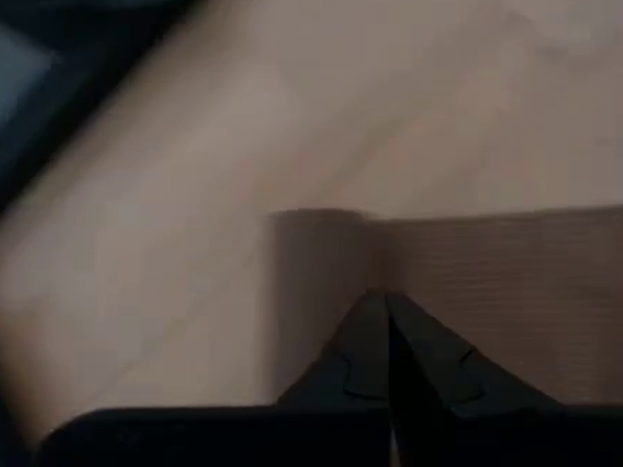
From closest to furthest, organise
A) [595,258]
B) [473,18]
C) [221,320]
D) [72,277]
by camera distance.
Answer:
1. [595,258]
2. [473,18]
3. [221,320]
4. [72,277]

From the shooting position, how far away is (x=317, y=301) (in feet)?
0.535

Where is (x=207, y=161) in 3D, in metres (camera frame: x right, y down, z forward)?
(-0.041, -0.029, 0.187)

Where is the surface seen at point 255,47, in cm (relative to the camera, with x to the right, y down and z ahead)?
(-2.2, -7.5, 18.6)

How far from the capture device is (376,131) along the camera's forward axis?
163 mm

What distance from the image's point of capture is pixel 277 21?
7.22 inches

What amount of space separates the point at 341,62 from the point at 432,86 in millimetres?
37

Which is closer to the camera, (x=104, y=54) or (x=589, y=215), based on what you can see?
(x=589, y=215)

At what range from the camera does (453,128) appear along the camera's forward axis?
15.3cm

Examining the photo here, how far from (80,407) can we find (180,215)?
0.296 ft

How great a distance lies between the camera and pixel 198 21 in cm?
19.8

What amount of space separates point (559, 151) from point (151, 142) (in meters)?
0.159

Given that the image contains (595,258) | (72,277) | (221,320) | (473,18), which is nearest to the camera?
(595,258)

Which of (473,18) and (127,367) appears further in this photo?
(127,367)

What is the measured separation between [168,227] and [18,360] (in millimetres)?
94

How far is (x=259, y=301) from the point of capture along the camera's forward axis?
0.171 m

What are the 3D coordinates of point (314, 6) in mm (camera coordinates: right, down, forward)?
(1, -89, 178)

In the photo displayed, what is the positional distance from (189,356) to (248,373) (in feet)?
0.086

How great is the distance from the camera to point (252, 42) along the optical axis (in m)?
0.186

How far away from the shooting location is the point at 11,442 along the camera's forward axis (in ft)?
0.634

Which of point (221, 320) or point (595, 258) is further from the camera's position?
point (221, 320)

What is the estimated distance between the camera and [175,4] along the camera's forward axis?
194 mm

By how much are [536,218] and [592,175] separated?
2.1cm
